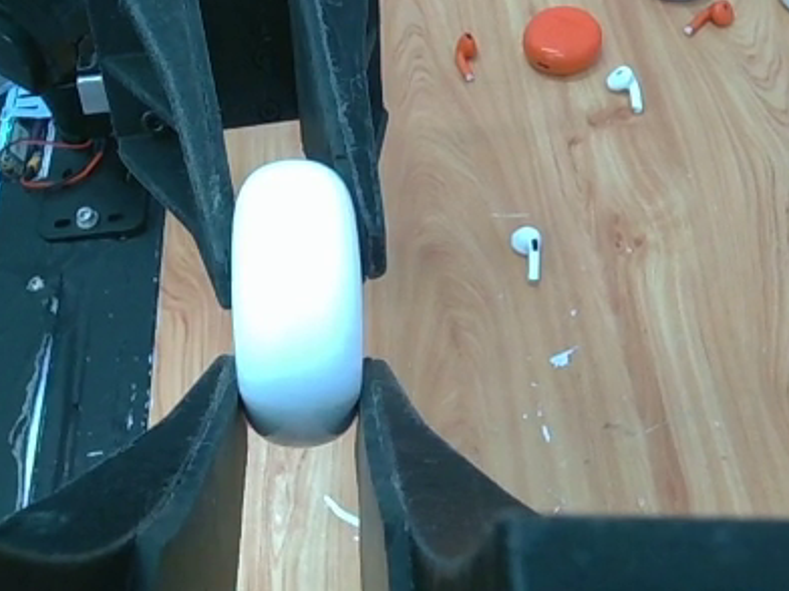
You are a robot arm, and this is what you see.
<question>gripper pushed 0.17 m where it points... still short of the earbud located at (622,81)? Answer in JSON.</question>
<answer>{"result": true}</answer>
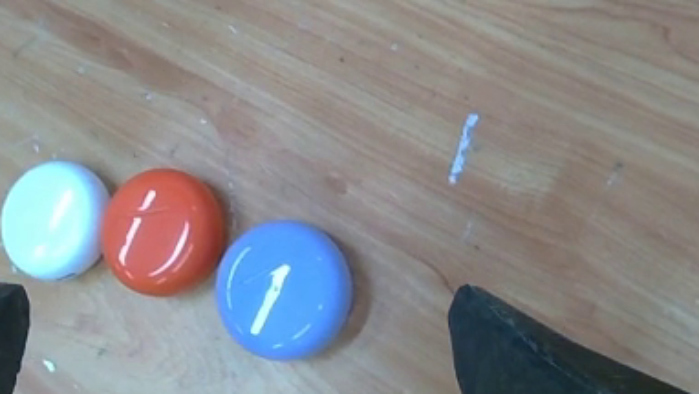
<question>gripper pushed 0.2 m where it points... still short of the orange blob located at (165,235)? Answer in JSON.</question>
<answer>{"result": false}</answer>
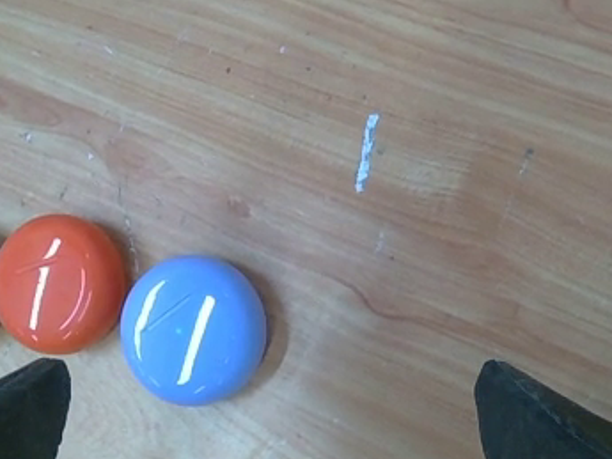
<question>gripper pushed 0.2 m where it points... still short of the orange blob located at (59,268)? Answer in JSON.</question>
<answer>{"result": false}</answer>
